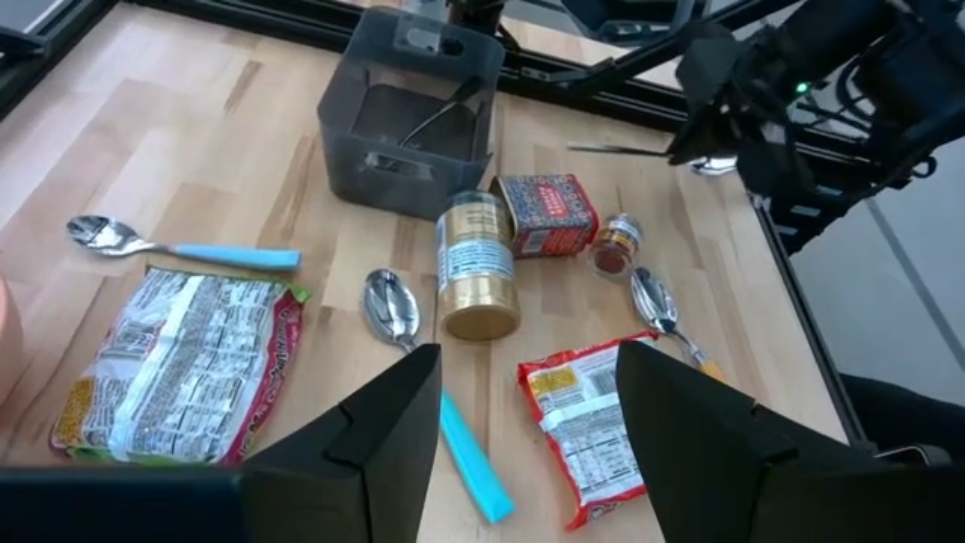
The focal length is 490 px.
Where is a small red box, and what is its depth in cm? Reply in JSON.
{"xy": [554, 219], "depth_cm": 41.6}
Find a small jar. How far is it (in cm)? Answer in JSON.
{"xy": [614, 248], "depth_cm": 43.5}
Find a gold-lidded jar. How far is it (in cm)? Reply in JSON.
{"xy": [474, 272], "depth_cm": 34.8}
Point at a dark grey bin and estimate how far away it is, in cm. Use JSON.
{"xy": [413, 55], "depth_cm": 50.7}
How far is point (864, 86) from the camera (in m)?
0.371
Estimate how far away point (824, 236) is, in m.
2.075
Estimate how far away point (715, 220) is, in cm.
54.8
